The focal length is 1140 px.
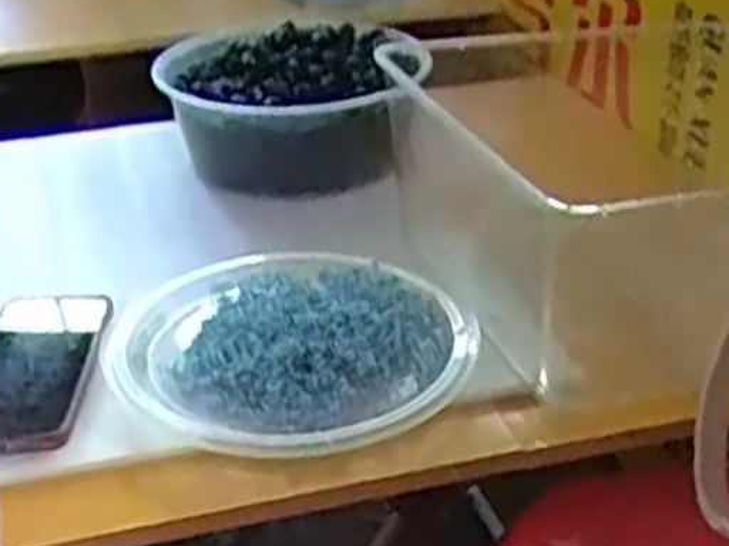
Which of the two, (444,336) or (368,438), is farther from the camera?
(444,336)

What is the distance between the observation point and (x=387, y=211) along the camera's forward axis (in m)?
0.954

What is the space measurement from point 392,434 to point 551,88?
663 mm

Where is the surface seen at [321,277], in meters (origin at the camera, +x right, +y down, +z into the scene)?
(-0.030, 0.004, 0.798)

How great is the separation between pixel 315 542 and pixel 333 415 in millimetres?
616

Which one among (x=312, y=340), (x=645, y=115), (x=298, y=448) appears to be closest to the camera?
(x=298, y=448)

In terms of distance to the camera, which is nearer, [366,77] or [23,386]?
[23,386]

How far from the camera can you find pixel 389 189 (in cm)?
94.6

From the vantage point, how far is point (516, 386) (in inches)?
27.49

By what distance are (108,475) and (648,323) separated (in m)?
0.491

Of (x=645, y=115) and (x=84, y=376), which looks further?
(x=645, y=115)

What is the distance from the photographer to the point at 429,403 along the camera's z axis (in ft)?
2.242

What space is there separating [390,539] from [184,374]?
0.280m

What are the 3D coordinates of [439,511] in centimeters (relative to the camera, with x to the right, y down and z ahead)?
(5.9, 18.9, 90.5)

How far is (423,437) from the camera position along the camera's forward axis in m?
0.692

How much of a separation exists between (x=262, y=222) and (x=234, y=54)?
17.1 cm

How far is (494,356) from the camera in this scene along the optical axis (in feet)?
2.372

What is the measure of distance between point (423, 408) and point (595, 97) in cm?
62.2

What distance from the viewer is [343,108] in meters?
0.892

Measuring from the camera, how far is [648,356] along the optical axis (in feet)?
3.164

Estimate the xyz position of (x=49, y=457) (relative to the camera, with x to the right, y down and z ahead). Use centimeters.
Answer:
(-18.5, 10.8, 66.1)

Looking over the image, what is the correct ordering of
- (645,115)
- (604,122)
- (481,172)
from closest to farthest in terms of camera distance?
1. (481,172)
2. (645,115)
3. (604,122)

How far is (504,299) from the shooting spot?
0.794 meters
